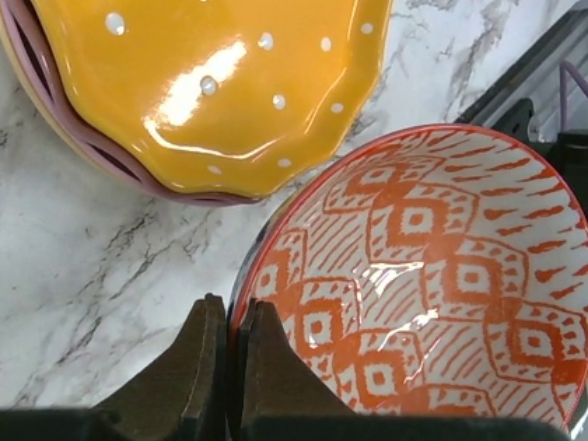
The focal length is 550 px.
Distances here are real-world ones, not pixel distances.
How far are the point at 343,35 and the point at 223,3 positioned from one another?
0.079 m

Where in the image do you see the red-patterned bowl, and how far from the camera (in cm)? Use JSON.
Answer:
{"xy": [429, 282], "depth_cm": 19.0}

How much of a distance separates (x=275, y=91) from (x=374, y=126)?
157 mm

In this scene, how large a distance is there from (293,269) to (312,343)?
0.092ft

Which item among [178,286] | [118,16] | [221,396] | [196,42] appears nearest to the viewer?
[221,396]

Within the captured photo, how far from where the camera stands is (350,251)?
183 mm

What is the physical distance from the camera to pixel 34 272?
0.250m

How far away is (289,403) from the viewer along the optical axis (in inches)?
3.07

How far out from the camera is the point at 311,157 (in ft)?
0.945

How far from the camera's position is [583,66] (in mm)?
700

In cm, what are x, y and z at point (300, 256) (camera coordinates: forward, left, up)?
(17.3, -0.2, -1.2)

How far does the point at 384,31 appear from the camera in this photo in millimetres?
307

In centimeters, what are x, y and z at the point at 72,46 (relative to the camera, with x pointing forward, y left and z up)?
(20.5, 8.4, 6.6)

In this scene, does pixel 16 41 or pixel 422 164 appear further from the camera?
pixel 16 41

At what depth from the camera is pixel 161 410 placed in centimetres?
7.4

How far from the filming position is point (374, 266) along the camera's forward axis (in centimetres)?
18.8

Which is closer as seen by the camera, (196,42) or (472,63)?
(196,42)

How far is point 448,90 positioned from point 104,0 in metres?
0.345
